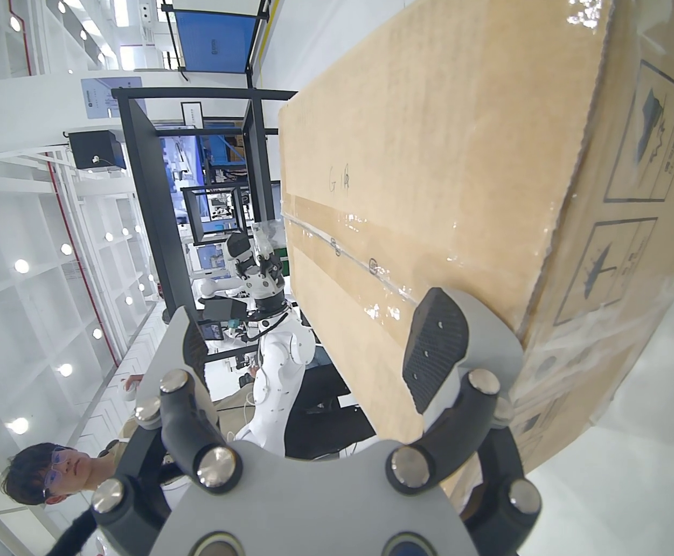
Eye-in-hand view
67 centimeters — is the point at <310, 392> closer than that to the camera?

no

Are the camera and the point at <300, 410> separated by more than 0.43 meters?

yes

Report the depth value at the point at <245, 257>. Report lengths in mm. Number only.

490

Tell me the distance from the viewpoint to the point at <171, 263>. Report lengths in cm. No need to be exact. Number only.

77

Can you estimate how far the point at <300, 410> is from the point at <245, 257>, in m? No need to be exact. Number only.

0.74

